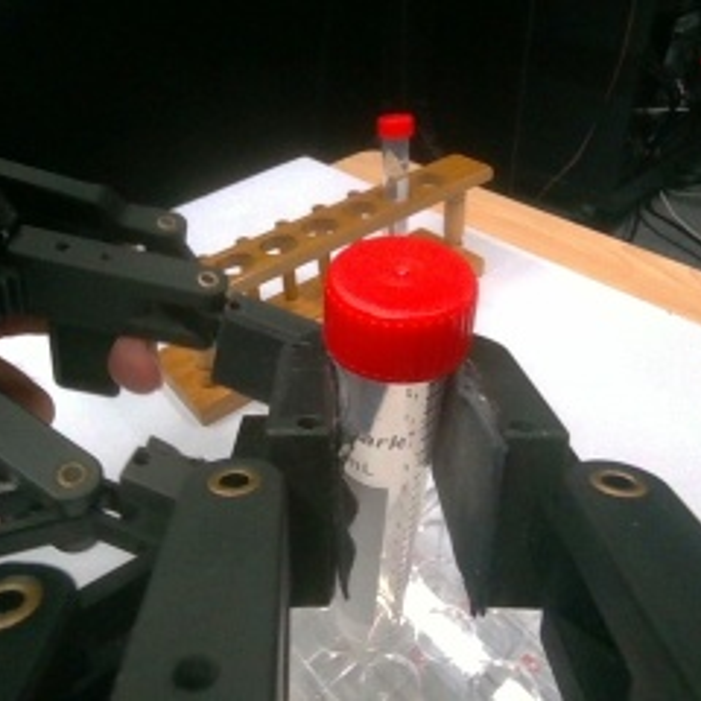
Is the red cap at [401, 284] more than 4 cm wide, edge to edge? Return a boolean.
False
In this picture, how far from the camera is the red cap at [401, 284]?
7.5 cm.
